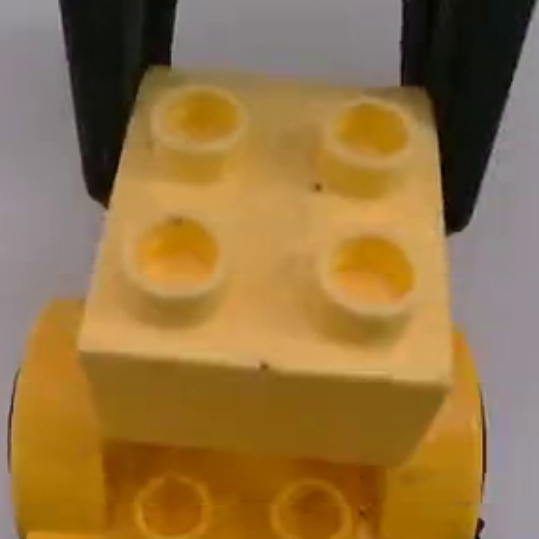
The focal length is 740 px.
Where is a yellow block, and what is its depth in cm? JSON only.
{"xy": [266, 317], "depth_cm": 6.3}
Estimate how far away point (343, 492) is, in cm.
8.5
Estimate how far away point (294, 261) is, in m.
0.066
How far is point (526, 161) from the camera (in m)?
0.161
